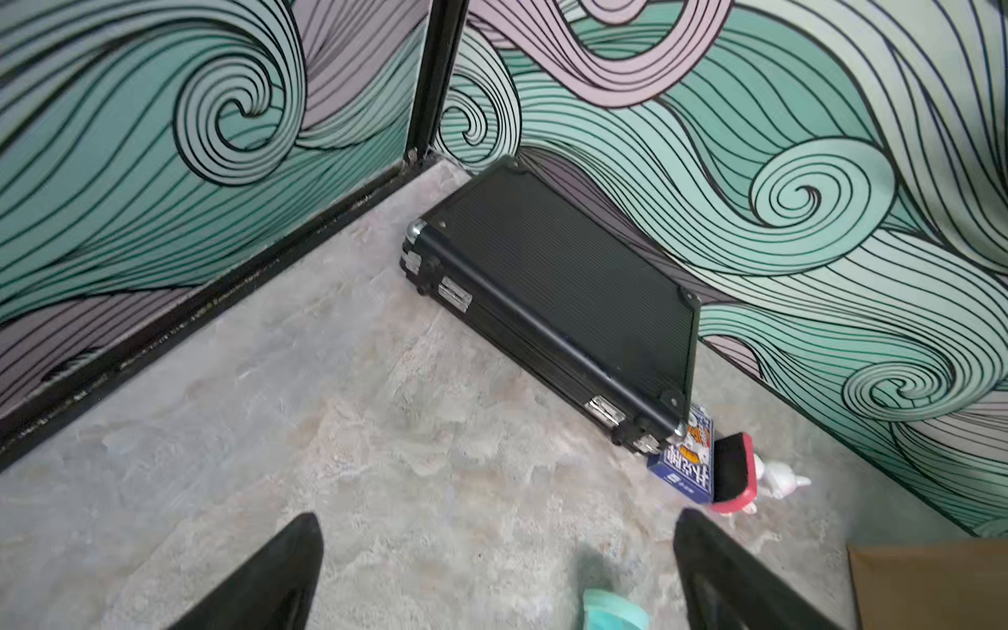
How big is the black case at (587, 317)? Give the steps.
True size ≈ 28.6 cm
Edge pixels: (439, 203), (689, 395)
Size in pixels = √((689 − 439)² + (395 − 203)²) = 315 px
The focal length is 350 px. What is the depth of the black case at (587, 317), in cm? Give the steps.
Depth = focal length × true size / size in pixels = 350 × 28.6 / 315 = 31.8 cm
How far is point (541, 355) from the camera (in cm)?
31.8
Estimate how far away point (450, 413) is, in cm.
29.6
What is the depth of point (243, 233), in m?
0.327
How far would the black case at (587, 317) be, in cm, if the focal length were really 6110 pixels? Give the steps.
Depth = focal length × true size / size in pixels = 6110 × 28.6 / 315 = 554.7 cm
